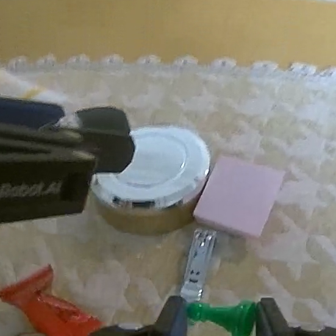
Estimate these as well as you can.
Which would the camera see as farther away: the pink notepad at pixel [239, 197] or the red wrapper at pixel [49, 309]? Answer in a sentence. The pink notepad is farther.
open gripper how much for the pink notepad at pixel [239, 197], in millimeters? Tell me briefly. About 41 millimeters across.
What's the 3D distance the red wrapper at pixel [49, 309] to the pink notepad at pixel [239, 197], in millimeters? Tell me briefly. About 121 millimeters.
What's the camera depth reading for the round white-lidded tin at pixel [153, 175], in millimeters? Answer in a sentence. It's 265 millimeters away.
